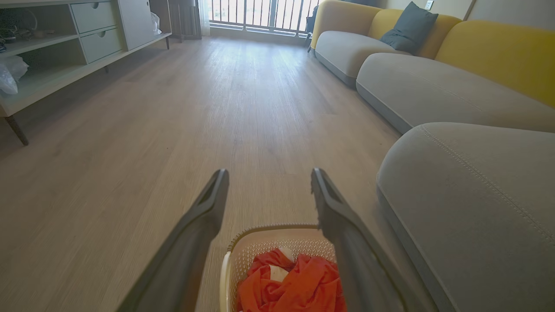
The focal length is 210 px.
* **range the clothing seen at x=299, y=284 to the basket seen at x=260, y=245:** 11.5 cm
* **Euclidean distance the spot at x=167, y=207 to the spot at x=261, y=205:** 29.5 cm
* **point-to-point distance the spot at x=125, y=247–the spot at x=294, y=30:** 348.3 cm
* **measured depth of the basket seen at x=260, y=245:** 48.6 cm
* **depth of the spot at x=465, y=103:** 81.5 cm
